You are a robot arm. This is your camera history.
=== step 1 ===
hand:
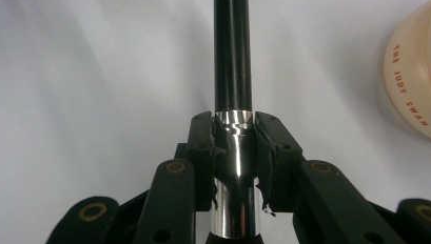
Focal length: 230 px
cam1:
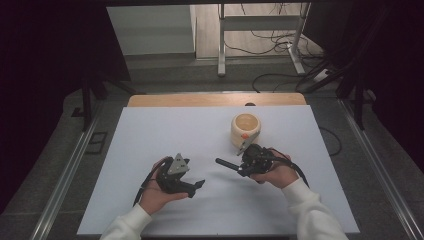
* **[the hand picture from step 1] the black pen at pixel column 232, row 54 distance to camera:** 10 cm
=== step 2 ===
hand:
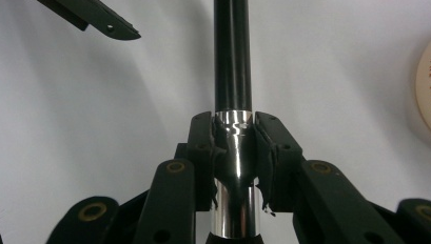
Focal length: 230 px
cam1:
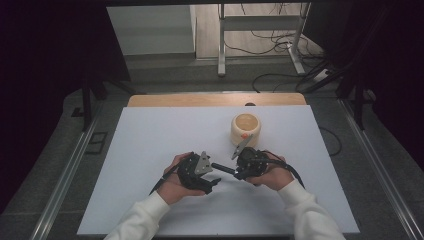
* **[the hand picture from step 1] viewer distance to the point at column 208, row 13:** 17 cm
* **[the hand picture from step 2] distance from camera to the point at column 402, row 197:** 15 cm
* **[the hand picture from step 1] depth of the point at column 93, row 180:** 16 cm
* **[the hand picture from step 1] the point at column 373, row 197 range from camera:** 15 cm
